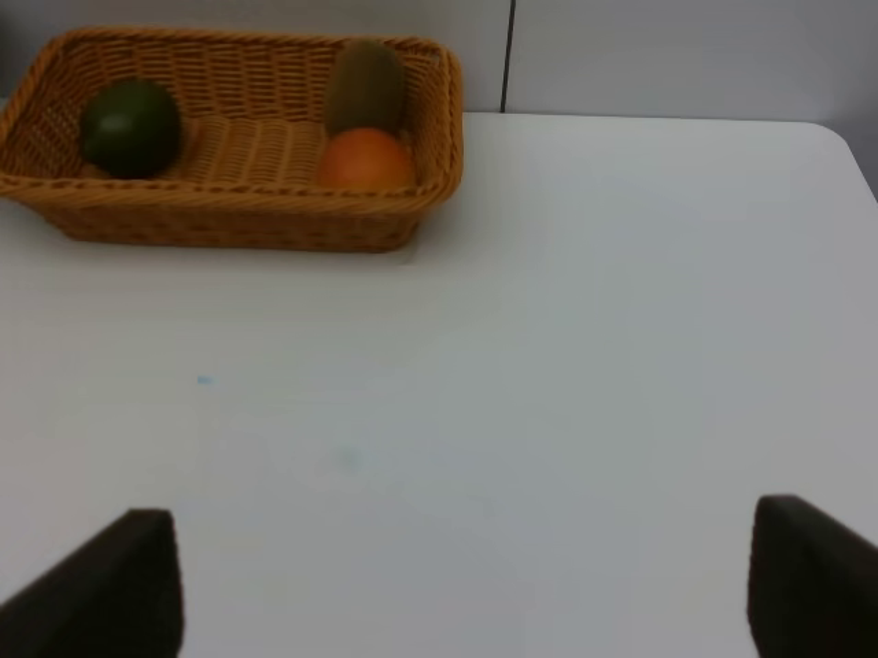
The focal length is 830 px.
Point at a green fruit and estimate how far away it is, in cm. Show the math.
Location: (129, 124)
Opposite edges: (80, 128), (181, 128)
Span in pixels = 181 - 80 = 101 px
Actual span ≈ 6.7 cm
Depth = focal length · actual span / span in pixels = 830 · 6.7 / 101 = 55.1 cm
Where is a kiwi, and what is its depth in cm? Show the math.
Location: (366, 82)
Opposite edges: (364, 40), (364, 126)
Span in pixels = 126 - 40 = 86 px
Actual span ≈ 6.6 cm
Depth = focal length · actual span / span in pixels = 830 · 6.6 / 86 = 63.7 cm
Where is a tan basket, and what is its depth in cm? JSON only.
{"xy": [239, 188], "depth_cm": 51.7}
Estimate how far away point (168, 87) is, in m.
0.649
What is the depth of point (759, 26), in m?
0.653
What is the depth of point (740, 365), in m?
0.513
